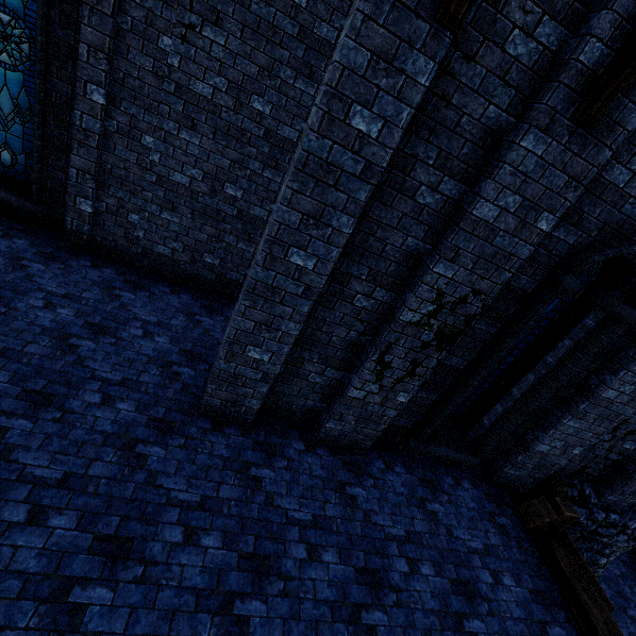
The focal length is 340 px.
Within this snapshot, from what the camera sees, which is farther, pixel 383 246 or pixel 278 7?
pixel 278 7

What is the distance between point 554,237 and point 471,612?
16.4ft

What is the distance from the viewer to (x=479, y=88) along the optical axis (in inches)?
128

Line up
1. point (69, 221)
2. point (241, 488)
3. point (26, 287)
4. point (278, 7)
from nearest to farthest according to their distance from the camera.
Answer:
point (241, 488), point (278, 7), point (26, 287), point (69, 221)

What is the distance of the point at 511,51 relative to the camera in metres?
3.08

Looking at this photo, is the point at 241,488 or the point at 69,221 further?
the point at 69,221

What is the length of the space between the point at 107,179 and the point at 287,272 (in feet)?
15.4

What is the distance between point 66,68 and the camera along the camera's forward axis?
5.54 metres

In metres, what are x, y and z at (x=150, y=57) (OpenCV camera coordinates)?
(-2.63, -4.10, 5.35)

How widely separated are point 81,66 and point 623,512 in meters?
13.6

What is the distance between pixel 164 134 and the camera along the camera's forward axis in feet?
19.5

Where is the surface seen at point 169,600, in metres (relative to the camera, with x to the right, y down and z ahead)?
(-1.44, 2.74, 3.39)

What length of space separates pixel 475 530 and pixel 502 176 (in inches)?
216

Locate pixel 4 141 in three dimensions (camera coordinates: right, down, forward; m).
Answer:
(-5.71, -3.22, 6.29)

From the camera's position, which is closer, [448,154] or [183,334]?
[448,154]

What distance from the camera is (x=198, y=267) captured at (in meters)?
7.37

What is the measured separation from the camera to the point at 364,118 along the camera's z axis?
309cm

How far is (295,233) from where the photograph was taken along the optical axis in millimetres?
3664

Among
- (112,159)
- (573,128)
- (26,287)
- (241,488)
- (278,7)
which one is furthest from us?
(112,159)

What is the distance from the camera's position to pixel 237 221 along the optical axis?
6858 mm

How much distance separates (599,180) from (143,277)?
766cm

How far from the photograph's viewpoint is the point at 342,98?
2.99 meters

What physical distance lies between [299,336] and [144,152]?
4.48m
